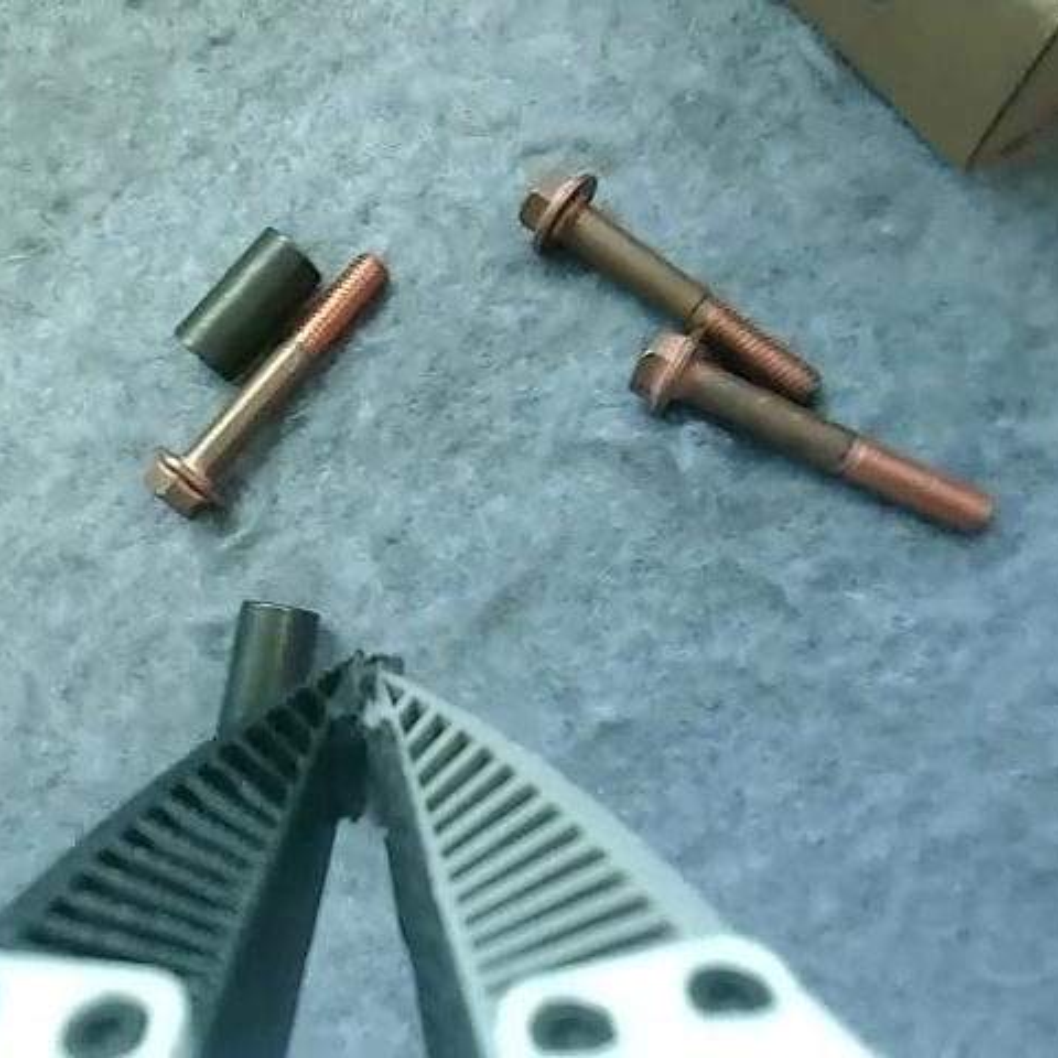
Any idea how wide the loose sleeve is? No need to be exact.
approx. 2 cm
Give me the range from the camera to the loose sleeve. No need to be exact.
approx. 23 cm
